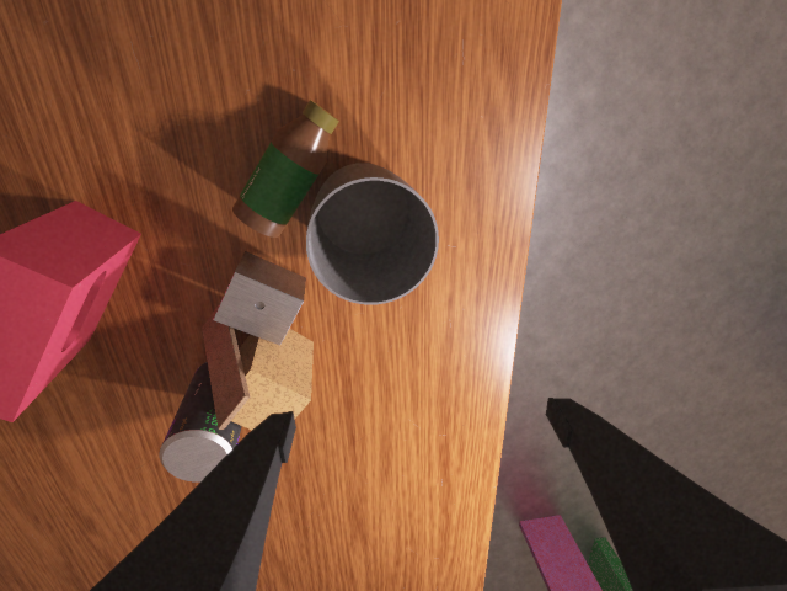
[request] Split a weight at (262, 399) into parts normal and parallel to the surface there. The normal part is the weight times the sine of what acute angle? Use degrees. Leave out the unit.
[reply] 90
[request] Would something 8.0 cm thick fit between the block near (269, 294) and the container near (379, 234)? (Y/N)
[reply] N
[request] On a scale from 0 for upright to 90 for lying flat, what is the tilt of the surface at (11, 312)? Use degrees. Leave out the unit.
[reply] 90
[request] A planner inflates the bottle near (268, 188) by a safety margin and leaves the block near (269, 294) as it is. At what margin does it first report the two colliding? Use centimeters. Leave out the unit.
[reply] 4.0
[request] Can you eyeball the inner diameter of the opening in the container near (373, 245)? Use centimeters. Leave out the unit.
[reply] 10.4
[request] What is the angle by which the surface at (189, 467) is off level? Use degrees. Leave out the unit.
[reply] 0
